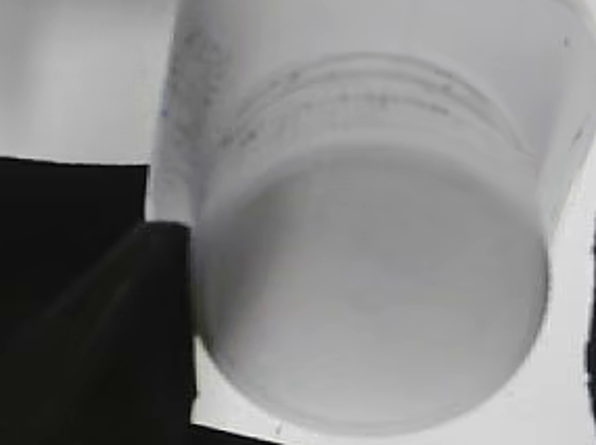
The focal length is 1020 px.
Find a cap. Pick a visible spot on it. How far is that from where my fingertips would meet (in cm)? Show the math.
Where the fingertips would meet: at (396, 293), depth ≈ 12.1 cm
Cap: at (373, 287), depth ≈ 10.7 cm
Forward = object depth - fingertip depth = 10.7 - 12.1 = -1.4 cm
Right of the fingertips ≈ -0.2 cm
Down from the fingertips ≈ -0.4 cm
Straight-line distance = √(forward² + right² + down²) = √((-1.4)² + (-0.2)² + (-0.4)²) = 1.5 cm
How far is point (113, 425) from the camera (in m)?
0.090
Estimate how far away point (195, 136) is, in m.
0.130
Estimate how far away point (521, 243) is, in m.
0.107
